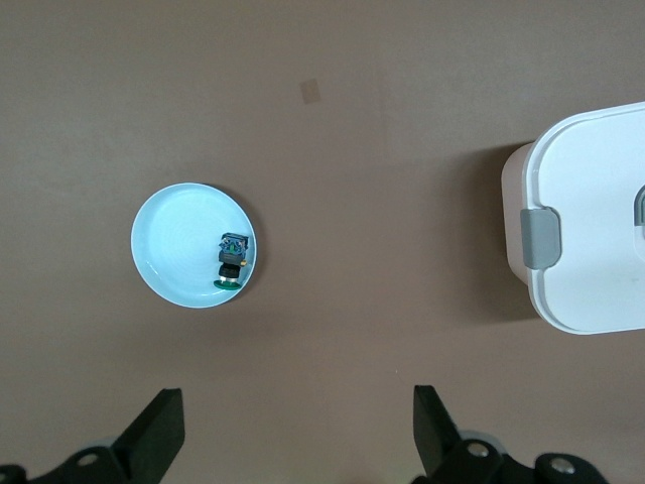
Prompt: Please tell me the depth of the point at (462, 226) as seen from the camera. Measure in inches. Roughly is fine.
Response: Approximately 22 inches

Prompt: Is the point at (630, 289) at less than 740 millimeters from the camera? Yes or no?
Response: Yes

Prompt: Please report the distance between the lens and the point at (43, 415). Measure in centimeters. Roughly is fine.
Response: Approximately 65 centimeters

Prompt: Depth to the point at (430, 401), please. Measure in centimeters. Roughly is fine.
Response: Approximately 13 centimeters

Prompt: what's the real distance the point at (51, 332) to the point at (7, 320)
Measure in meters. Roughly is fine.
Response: Approximately 0.07 meters

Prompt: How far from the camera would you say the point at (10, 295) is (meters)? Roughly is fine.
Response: Approximately 0.61 meters

